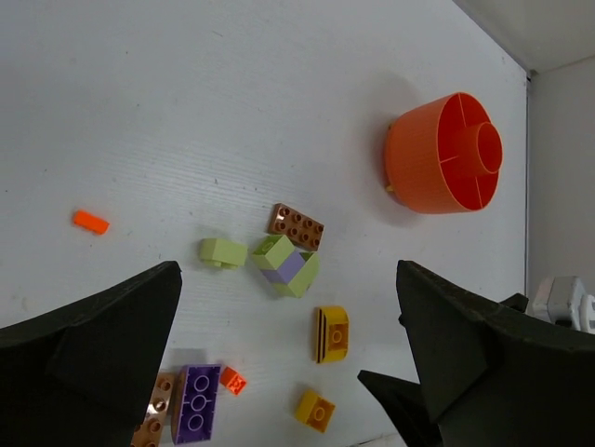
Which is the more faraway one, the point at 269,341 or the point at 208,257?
the point at 269,341
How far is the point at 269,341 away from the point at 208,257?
approximately 11.8 centimeters
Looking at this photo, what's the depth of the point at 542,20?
approximately 69.5 centimeters
